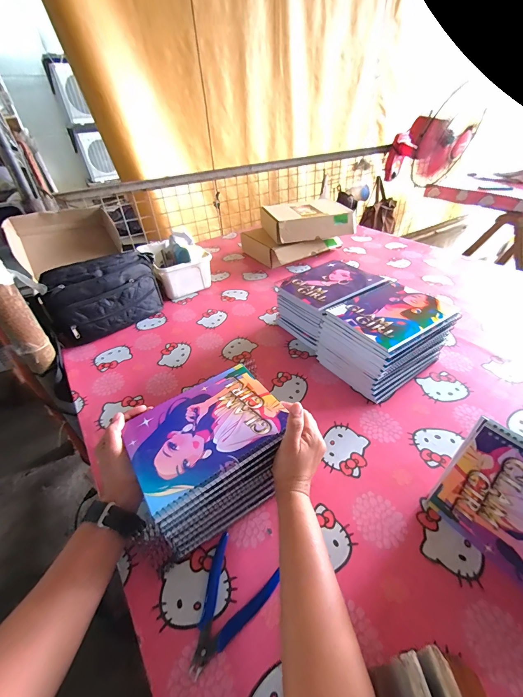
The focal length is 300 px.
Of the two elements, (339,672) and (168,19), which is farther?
(168,19)

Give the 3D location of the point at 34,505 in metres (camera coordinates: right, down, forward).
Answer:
(-0.983, 0.680, 1.281)

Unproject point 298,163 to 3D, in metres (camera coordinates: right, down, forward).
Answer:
(0.177, -0.890, 1.422)

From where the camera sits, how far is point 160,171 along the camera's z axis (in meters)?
1.33

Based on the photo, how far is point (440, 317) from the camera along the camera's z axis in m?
0.53

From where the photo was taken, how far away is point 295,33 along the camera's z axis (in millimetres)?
1304

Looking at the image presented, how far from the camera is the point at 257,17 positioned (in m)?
1.20

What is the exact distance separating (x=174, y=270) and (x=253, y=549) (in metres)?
0.69

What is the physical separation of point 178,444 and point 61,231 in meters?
1.01

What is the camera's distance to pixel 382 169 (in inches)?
65.63

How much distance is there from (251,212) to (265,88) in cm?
54.0

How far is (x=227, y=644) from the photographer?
30.7 cm

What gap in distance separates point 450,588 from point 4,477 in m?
1.75

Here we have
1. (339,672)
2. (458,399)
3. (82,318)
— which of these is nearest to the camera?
(339,672)

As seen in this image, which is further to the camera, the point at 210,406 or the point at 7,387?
the point at 7,387

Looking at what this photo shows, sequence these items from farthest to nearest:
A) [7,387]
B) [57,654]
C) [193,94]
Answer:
[7,387] > [193,94] > [57,654]

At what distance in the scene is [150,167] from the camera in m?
1.32

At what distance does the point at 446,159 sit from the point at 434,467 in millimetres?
1680

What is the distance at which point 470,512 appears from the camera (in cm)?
35.9

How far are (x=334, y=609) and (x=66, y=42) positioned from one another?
4.911 ft

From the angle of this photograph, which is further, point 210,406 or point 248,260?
point 248,260

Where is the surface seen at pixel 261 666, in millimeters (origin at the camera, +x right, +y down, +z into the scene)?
(0, 317, 294)

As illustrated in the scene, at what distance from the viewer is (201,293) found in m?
0.90
